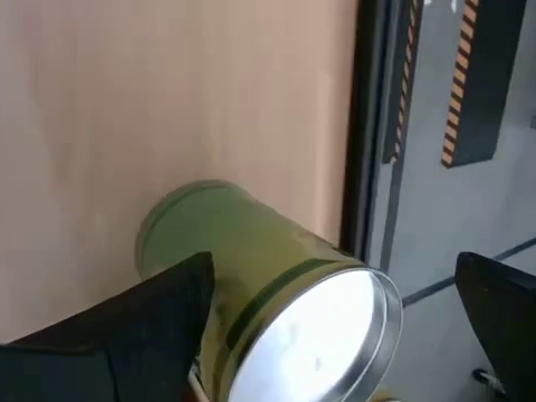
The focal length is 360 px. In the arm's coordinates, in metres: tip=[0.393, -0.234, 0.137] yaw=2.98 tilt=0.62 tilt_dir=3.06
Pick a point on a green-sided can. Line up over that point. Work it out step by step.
Green-sided can: pixel (270, 296)
Going straight down, the gripper lands at: (324, 255)
Gap right in the picture ~ -0.022 m
Gap up in the picture ~ -0.006 m
Picture right, in the arm's axes = (cos(yaw), sin(yaw)) = (cos(2.98), sin(2.98)) = (-0.987, 0.161)
Picture up, in the arm's axes = (-sin(yaw), cos(yaw)) = (-0.161, -0.987)
Move = gap right * picture right + gap up * picture up = -0.022 * (-0.987, 0.161) + (-0.006) * (-0.161, -0.987) = (0.023, 0.002) m
New position = tip + move = (0.393, -0.234) + (0.023, 0.002) = (0.416, -0.232) m
Distance to move = sqrt(0.023**2 + 0.002**2) = 0.023 m
Already lined up (within 0.02 m)? 0.023 >= 0.02, so no
